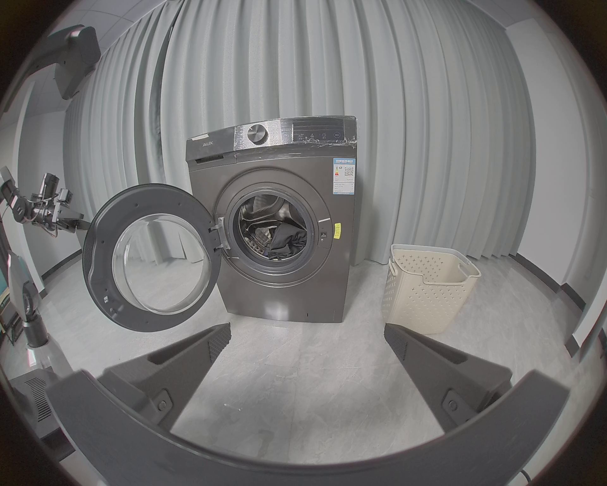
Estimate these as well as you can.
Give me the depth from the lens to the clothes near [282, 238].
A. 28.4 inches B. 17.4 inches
A.
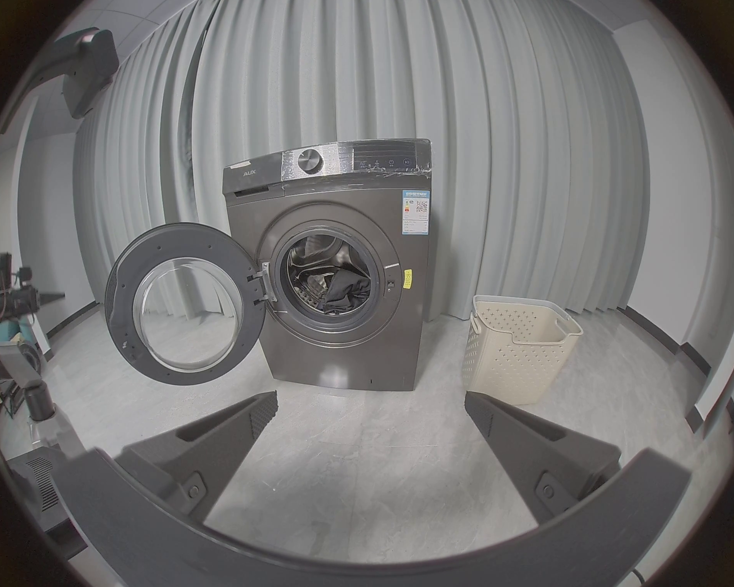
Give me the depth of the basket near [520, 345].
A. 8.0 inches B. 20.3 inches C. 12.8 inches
B.
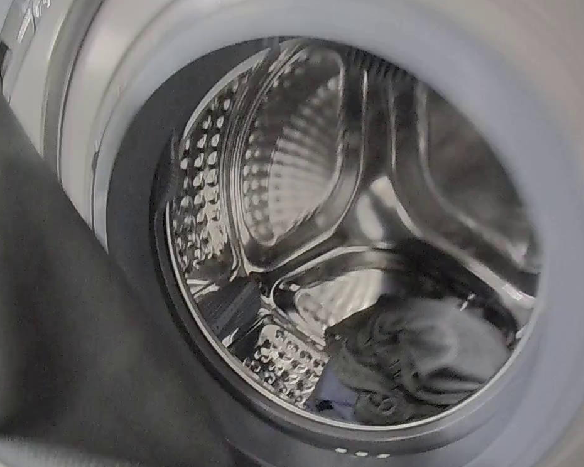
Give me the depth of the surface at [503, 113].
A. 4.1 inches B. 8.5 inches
A.
